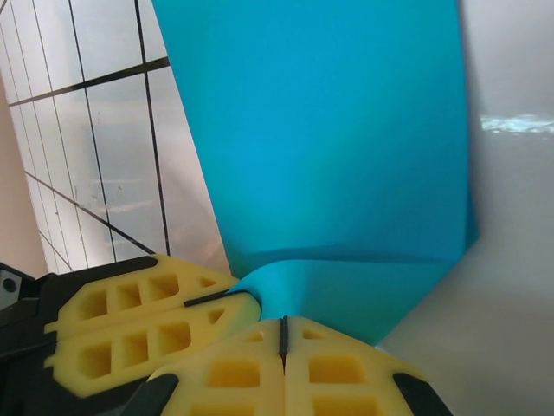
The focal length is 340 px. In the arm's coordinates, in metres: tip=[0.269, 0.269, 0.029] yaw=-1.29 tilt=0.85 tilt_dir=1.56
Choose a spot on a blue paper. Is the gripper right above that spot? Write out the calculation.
Blue paper: pixel (325, 106)
Spot straight below the gripper: (316, 320)
Offset right in the picture ~ 0.002 m
Offset up in the picture ~ 0.060 m
Picture right, in the arm's axes = (cos(yaw), sin(yaw)) = (cos(-1.29), sin(-1.29)) = (0.277, -0.961)
Picture up, in the arm's axes = (-sin(yaw), cos(yaw)) = (0.961, 0.277)
Move = offset right * picture right + offset up * picture up = 0.002 * (0.277, -0.961) + 0.060 * (0.961, 0.277) = (0.058, 0.015) m
Goal = tip + move = (0.269, 0.269) + (0.058, 0.015) = (0.327, 0.284) m
Length of the move = sqrt(0.058**2 + 0.015**2) = 0.060 m
Lined up (within 0.02 m)? 0.060 >= 0.02, so no
